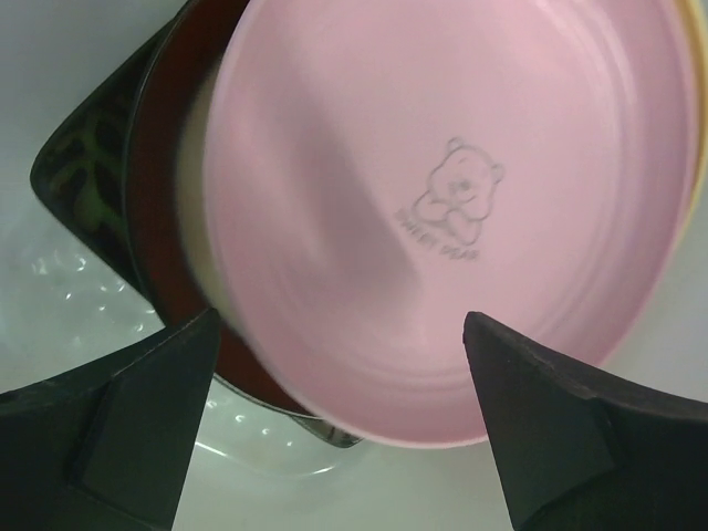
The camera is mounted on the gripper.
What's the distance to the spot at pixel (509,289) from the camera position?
193 millimetres

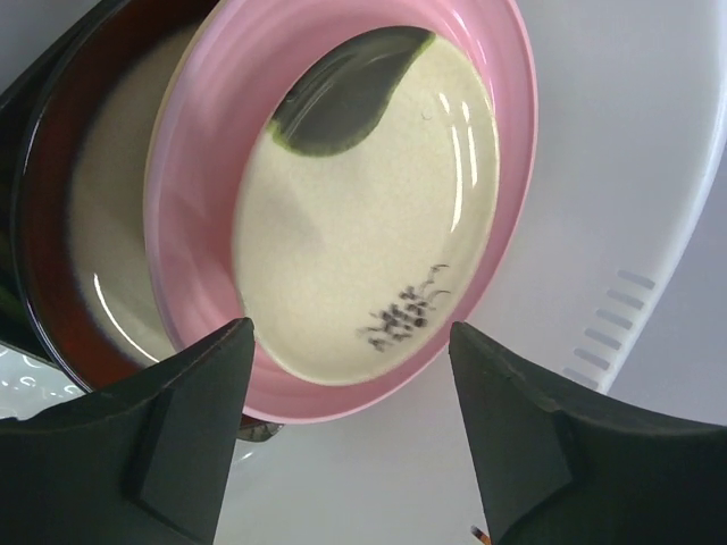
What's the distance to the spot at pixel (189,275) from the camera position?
147 millimetres

